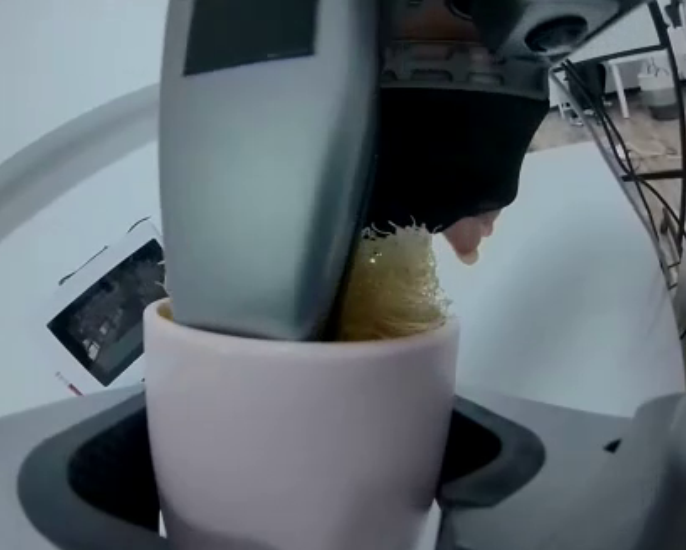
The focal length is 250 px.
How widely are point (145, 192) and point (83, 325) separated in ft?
2.057

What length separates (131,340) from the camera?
367mm

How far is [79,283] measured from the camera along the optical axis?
298 millimetres

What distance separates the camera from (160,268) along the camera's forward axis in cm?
40.4

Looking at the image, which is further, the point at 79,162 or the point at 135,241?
the point at 79,162

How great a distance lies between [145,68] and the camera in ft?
1.845

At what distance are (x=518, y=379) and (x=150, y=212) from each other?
104.3 centimetres

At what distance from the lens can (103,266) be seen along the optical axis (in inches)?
12.92

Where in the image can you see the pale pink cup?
(295, 402)

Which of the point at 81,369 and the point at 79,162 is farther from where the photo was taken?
the point at 79,162

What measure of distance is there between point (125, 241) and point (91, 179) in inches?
22.51

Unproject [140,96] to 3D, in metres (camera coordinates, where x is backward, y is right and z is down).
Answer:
(-0.594, -0.692, -0.640)

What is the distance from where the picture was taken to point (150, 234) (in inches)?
15.19

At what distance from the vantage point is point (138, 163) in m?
0.688

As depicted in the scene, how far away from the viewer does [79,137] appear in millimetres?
507

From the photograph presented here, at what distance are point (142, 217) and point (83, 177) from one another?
26.3 cm

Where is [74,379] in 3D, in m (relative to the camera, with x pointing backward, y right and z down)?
(-0.283, -0.465, 0.201)
